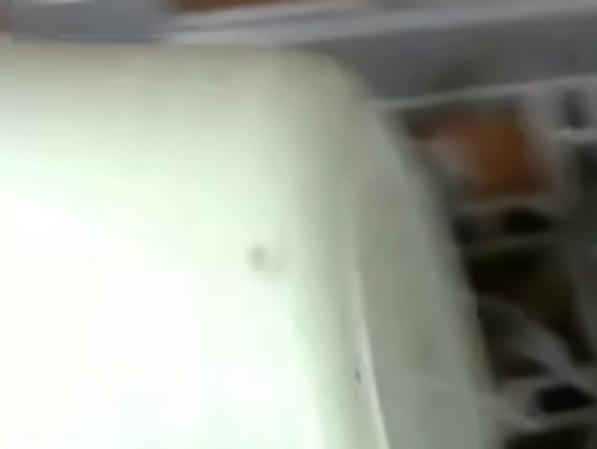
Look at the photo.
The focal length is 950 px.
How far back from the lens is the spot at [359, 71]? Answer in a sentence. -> The spot at [359, 71] sits about 25.8 centimeters away.
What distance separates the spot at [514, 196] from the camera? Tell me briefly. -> Roughly 27.5 centimeters from the viewpoint.
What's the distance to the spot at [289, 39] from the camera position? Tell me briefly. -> 24.0 centimeters or so.
